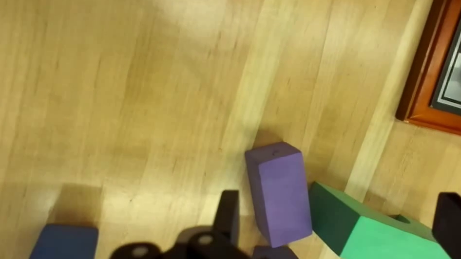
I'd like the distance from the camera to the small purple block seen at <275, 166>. 10.8 inches.
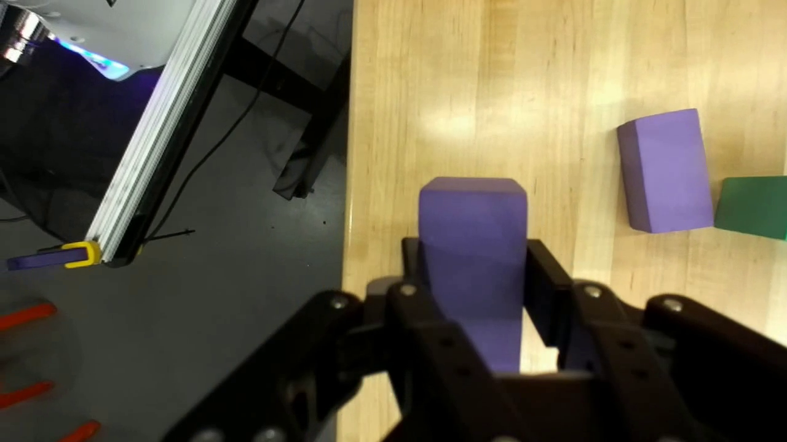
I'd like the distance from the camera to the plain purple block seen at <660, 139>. 11.5 inches.
